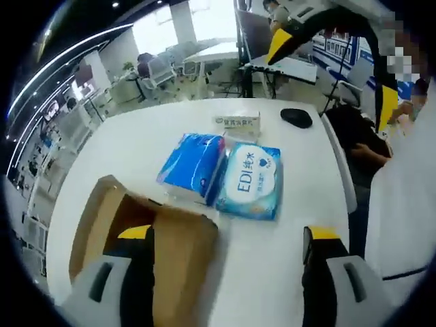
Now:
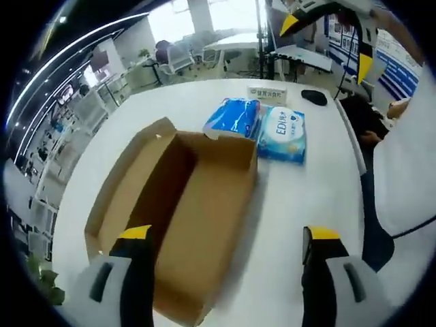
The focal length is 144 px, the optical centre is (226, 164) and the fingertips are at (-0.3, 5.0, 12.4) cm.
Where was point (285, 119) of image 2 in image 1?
[252, 166]
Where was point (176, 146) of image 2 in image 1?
[129, 204]
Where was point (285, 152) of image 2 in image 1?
[249, 212]
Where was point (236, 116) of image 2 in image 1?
[192, 164]
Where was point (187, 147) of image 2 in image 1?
[140, 205]
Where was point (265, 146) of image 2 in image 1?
[224, 205]
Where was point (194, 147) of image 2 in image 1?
[146, 206]
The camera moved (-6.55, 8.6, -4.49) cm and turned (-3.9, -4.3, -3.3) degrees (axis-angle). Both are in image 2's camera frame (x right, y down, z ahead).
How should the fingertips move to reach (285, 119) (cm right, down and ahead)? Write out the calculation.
Match in image 1: (252, 166)
Lens distortion: too large to triangulate
Depth by eye ≈ 27.7 cm
Right of the camera ≈ 12.7 cm
Down from the camera ≈ -9.6 cm
From the fingertips = (right, down, depth) - fingertips = (12.7, -9.6, 27.7) - (-0.3, 5.0, 12.4) = (13.0, -14.6, 15.3) cm
Between the fingers? no
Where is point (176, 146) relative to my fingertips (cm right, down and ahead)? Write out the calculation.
Match in image 1: (129, 204)
Lens distortion: too large to triangulate
Depth by eye ≈ 27.0 cm
Right of the camera ≈ -9.7 cm
Down from the camera ≈ -3.7 cm
From the fingertips = (right, down, depth) - fingertips = (-9.7, -3.7, 27.0) - (-0.3, 5.0, 12.4) = (-9.4, -8.7, 14.6) cm
Between the fingers? no
